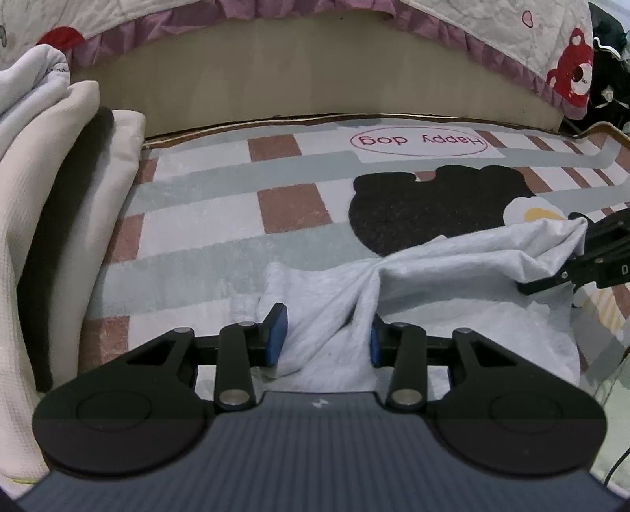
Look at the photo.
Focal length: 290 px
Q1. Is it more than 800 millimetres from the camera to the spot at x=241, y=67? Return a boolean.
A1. false

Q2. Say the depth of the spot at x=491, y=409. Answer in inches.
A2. approx. 2 inches

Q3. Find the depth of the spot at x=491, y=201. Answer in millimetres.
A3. approx. 337 millimetres

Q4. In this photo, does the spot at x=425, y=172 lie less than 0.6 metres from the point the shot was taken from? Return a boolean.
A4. true

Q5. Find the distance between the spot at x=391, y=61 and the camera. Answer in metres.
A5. approx. 0.41 metres

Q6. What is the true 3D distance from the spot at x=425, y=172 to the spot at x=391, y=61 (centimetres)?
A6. approx. 22 centimetres

